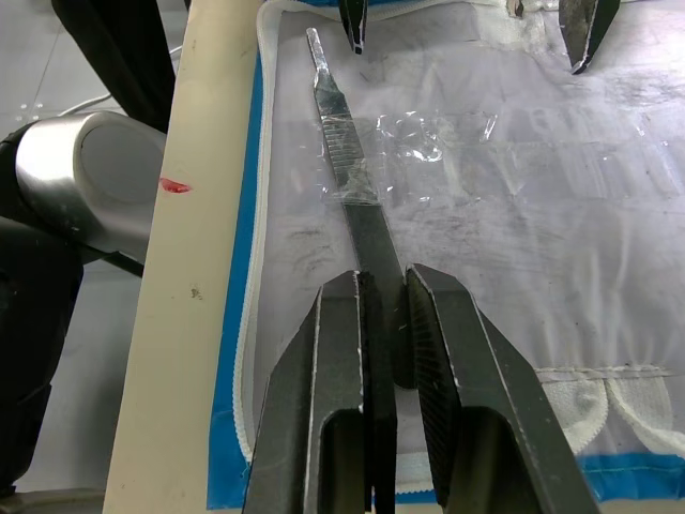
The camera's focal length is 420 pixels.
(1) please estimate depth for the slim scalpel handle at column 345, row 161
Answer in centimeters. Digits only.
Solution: 12.6
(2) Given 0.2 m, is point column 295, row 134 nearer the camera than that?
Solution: Yes.
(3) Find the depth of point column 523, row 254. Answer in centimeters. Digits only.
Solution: 11.1
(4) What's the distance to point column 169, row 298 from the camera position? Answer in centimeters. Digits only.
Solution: 11.5
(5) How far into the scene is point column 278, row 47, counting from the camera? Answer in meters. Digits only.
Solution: 0.148
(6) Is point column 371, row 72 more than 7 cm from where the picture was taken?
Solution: Yes.
